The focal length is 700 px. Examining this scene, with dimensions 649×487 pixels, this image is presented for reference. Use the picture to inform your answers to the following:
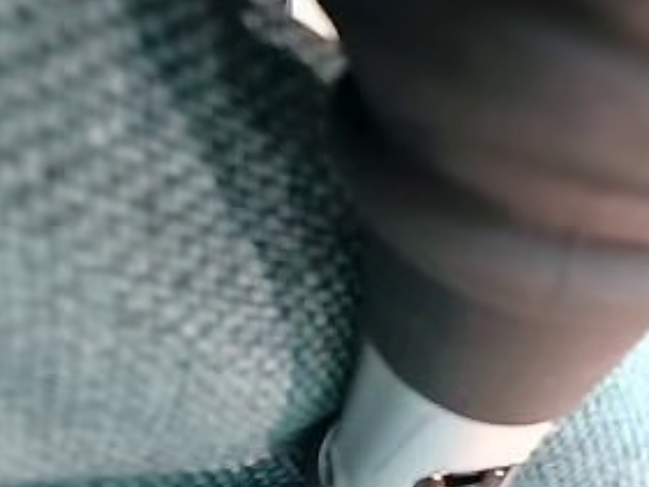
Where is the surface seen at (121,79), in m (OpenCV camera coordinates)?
(-0.019, -0.015, 0.073)

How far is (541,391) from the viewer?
77 millimetres

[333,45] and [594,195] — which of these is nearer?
[594,195]

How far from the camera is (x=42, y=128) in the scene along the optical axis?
70 mm

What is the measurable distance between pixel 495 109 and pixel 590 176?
1.0 centimetres

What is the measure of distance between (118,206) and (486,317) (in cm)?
3.9

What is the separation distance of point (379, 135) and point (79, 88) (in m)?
0.029

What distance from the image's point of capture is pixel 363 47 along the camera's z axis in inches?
2.74

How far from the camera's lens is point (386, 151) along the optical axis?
0.239 ft

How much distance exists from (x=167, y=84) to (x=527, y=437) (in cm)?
5.7

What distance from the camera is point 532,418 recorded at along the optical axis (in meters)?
0.080

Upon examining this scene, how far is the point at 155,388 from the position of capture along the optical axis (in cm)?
7.8

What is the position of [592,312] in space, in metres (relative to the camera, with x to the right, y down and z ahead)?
(0.027, 0.007, 0.069)

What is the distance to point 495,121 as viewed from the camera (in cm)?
6.3

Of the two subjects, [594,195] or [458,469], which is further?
[458,469]

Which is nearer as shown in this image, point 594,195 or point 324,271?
point 594,195

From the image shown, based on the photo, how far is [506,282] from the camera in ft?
0.225

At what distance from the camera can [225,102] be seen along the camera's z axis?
0.079 m

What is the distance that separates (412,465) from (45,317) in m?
0.046

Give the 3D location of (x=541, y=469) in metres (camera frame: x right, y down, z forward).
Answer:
(0.033, 0.035, 0.102)
